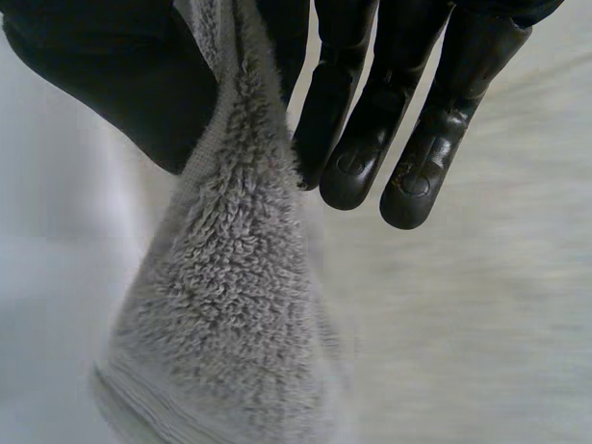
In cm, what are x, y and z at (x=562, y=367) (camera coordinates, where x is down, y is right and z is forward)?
(20.8, 38.1, 54.6)

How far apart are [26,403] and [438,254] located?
1.814 feet

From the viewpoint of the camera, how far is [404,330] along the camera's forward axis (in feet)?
1.941

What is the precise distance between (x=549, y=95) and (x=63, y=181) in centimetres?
74.8

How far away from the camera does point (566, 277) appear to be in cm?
56.4

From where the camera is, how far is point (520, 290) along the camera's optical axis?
57.2cm

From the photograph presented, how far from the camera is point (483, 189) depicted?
606 millimetres

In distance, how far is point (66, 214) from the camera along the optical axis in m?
0.495

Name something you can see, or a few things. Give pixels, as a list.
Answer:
- towel (224, 328)

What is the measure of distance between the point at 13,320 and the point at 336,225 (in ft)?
1.473

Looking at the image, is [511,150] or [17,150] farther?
[511,150]

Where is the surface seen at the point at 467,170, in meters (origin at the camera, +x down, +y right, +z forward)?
(-0.082, 0.277, 0.615)

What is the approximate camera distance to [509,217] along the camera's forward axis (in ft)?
1.942

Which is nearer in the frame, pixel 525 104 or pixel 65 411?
pixel 65 411

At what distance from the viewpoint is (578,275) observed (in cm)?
56.1

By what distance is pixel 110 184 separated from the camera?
62.2 cm

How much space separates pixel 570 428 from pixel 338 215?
443mm
